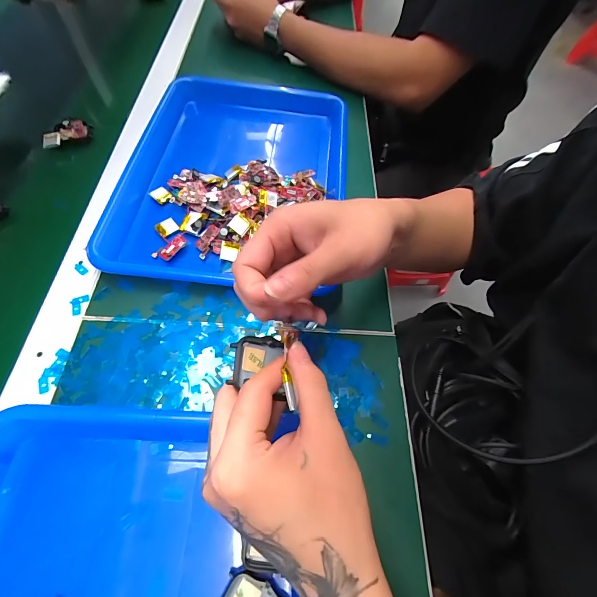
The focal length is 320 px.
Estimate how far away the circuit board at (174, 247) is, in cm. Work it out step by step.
Endpoints: (161, 258), (184, 237)
True size ≈ 3.3 cm
Apparent size = √((184 - 161)² + (258 - 237)²) = 31 px
Depth = focal length · true size / apparent size = 320 · 3.3 / 31 = 34.1 cm
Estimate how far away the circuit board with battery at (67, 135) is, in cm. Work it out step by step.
Endpoints: (42, 139), (92, 127)
True size ≈ 6.7 cm
Apparent size = √((92 - 42)² + (139 - 127)²) = 51 px
Depth = focal length · true size / apparent size = 320 · 6.7 / 51 = 42.0 cm
